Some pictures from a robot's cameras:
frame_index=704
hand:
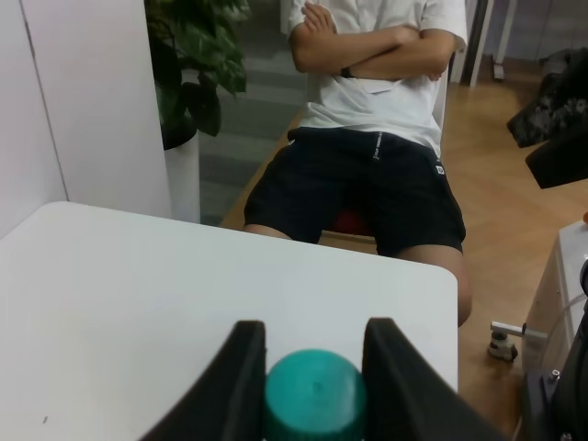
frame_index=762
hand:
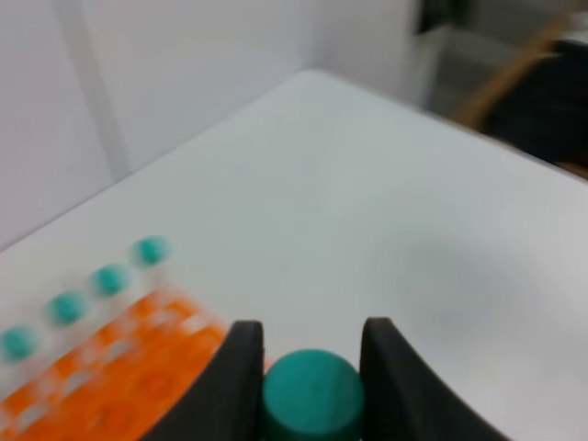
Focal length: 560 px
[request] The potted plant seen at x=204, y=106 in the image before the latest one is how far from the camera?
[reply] 1.45 meters
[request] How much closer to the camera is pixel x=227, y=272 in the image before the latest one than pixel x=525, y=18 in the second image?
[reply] 1.81 meters
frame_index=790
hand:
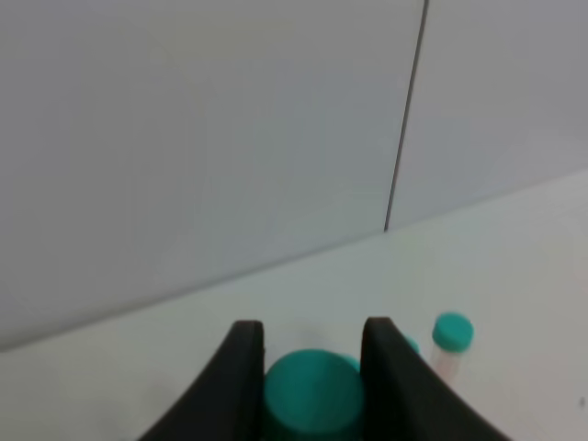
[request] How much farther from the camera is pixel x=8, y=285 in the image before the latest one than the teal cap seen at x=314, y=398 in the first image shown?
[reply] 0.40 meters
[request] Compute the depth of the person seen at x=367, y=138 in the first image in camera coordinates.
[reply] 1.10 meters
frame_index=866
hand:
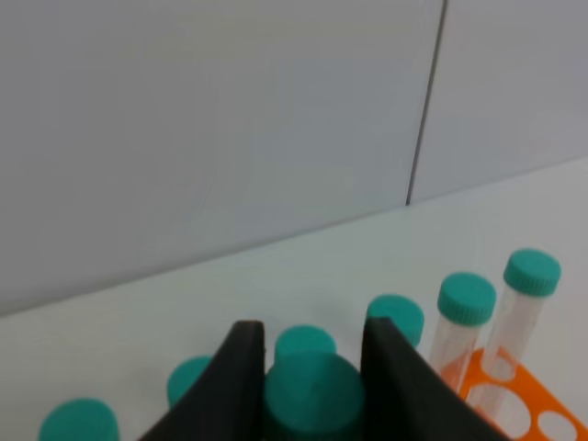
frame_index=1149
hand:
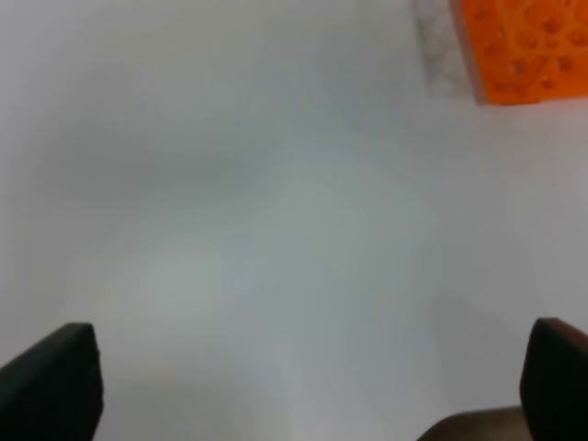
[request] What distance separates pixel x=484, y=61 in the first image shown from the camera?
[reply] 3.47 meters
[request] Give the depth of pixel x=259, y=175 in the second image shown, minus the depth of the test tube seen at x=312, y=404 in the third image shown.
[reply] 0.53 meters
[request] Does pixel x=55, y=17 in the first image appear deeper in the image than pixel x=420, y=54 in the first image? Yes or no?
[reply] no
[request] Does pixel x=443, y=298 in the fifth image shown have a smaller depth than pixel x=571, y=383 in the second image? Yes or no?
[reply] yes
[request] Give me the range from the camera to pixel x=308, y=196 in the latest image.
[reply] 0.39 meters
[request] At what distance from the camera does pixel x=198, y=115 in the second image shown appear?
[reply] 0.64 meters
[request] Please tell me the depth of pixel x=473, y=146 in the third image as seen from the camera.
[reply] 0.55 meters
